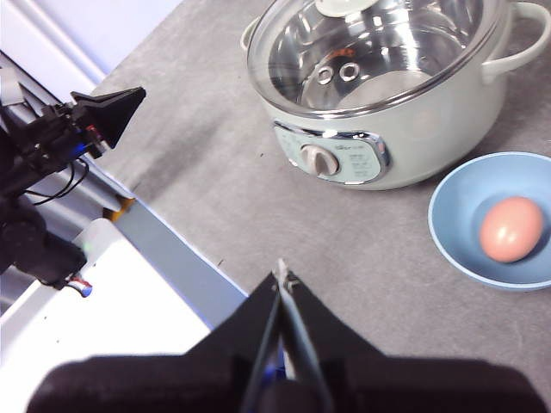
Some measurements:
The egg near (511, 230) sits 12.5 in from the camera.
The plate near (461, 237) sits 13.9 in from the camera.
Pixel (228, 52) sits 26.5 in from the camera.
